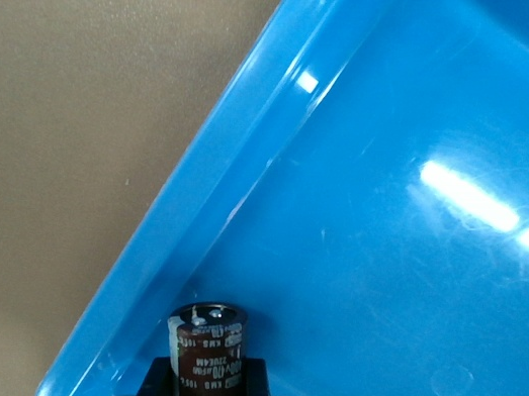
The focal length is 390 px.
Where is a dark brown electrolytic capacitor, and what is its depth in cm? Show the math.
Pixel: (206, 373)
Edges: (174, 373), (242, 372)
Span in pixels = sqrt((242 - 174)^2 + (373 - 372)^2) = 68 px
True span: about 2.5 cm
Distance from the camera = focal length * true span / span in pixels = 390 * 2.5 / 68 = 14.3 cm
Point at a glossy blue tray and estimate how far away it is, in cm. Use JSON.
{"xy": [391, 254], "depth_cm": 14.7}
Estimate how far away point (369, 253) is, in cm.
14.8
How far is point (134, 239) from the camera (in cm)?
13.1
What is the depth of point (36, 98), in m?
0.157
